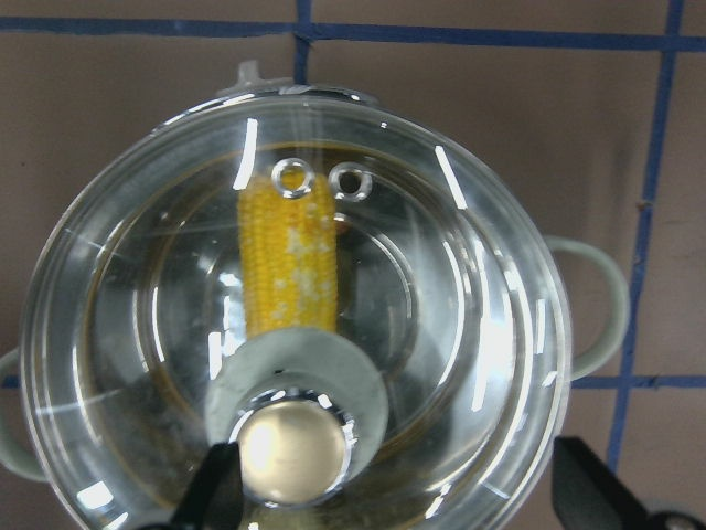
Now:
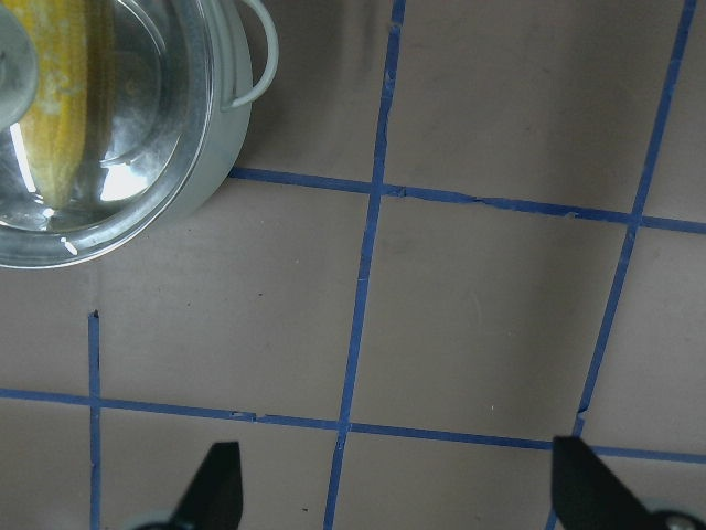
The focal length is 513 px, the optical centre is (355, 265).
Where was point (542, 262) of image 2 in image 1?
out of view
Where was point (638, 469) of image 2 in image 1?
out of view
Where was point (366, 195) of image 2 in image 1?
[616, 390]
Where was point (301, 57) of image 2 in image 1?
hidden
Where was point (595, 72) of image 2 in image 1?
out of view
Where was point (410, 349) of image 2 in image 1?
out of view
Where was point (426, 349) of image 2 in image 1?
out of view
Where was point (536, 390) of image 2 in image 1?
out of view
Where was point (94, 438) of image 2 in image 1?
out of view
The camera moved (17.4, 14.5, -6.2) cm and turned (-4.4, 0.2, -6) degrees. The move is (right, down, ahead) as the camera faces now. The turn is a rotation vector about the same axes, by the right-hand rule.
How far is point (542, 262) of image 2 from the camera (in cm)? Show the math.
Match in image 1: out of view, so can't triangulate
Estimated depth ≈ 47.1 cm
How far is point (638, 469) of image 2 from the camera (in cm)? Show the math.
Match in image 1: out of view, so can't triangulate
Estimated depth ≈ 53.1 cm
